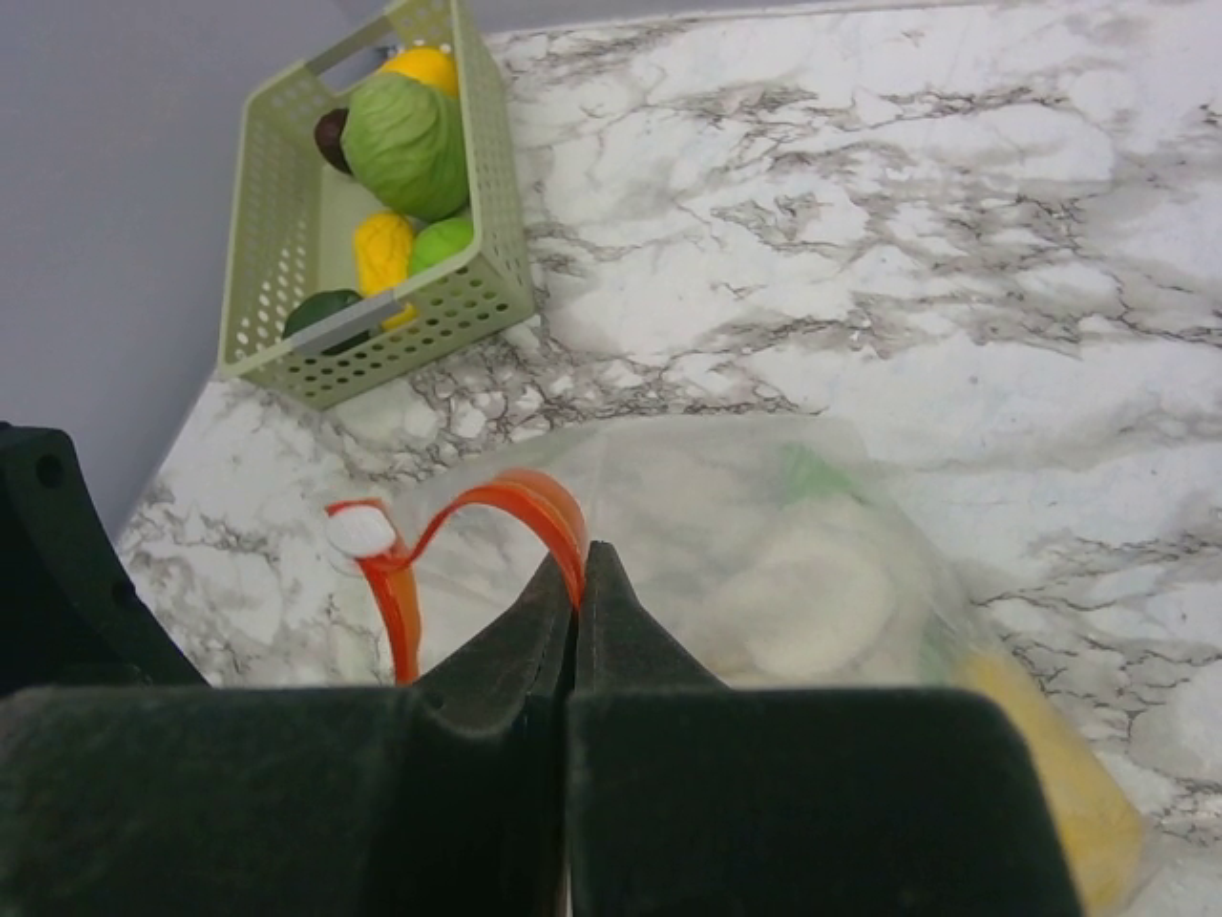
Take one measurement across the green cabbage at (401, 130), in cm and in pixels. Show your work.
Real size ≈ 9.3 cm
Opposite edges: (396, 73), (409, 214)
Size in pixels = √((409 − 396)² + (214 − 73)²) = 142 px
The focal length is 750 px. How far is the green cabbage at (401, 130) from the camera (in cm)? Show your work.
Distance from the camera = focal length × real size ÷ size in pixels = 750 × 9.3 ÷ 142 = 49.1 cm
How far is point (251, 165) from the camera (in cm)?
59.1
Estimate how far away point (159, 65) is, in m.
0.601
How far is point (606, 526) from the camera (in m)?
0.425
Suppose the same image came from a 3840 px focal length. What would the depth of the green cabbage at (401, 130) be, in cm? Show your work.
Distance from the camera = focal length × real size ÷ size in pixels = 3840 × 9.3 ÷ 142 = 251.5 cm
